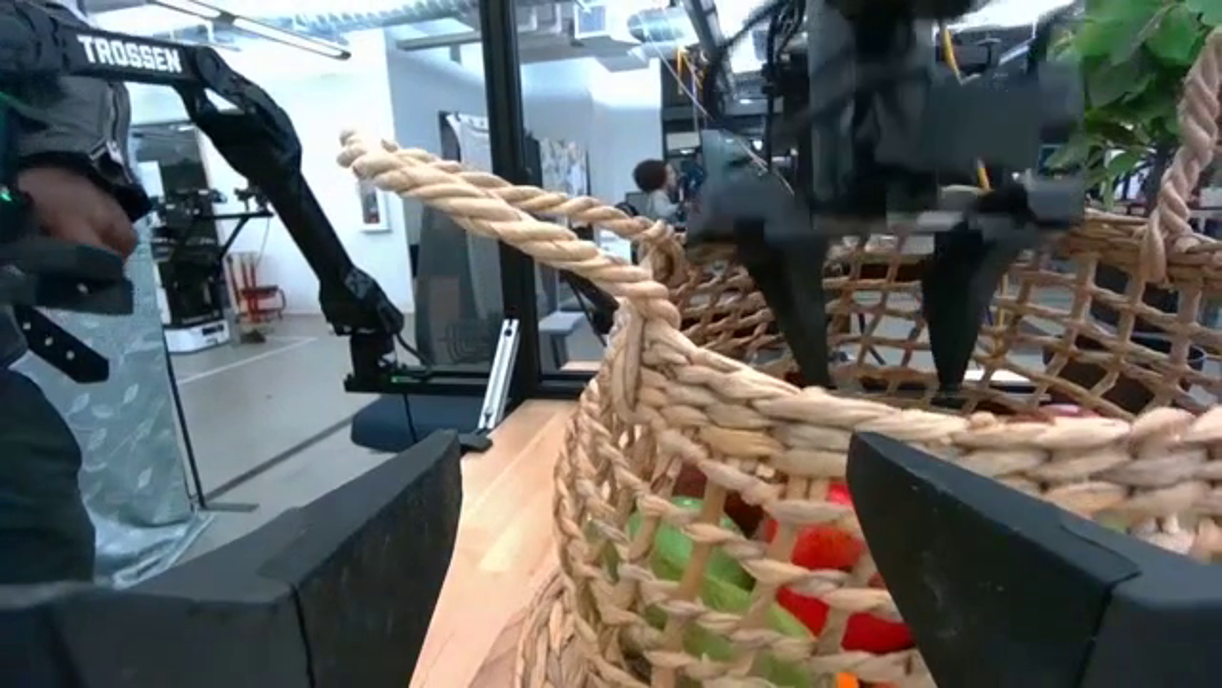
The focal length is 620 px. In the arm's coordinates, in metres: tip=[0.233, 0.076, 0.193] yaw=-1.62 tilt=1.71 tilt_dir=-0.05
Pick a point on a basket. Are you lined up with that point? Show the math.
Basket: pixel (764, 440)
Going straight down, the gripper lands: below the picture
Error right in the picture ≈ 0.028 m
Error up in the picture ≈ 0.042 m
Picture right, in the arm's axes = (cos(yaw), sin(yaw)) = (cos(-1.62), sin(-1.62)) = (-0.049, -0.999)
Picture up, in the arm's axes = (-sin(yaw), cos(yaw)) = (0.999, -0.049)
Move = error right · picture right + error up · picture up = 0.028 · (-0.049, -0.999) + 0.042 · (0.999, -0.049) = (0.041, -0.030) m
New position = tip + move = (0.233, 0.076) + (0.041, -0.030) = (0.274, 0.046) m
Length of the move = √(0.041² + (-0.030)²) = 0.051 m
Lined up (within 0.02 m)? 0.051 ≥ 0.02, so no
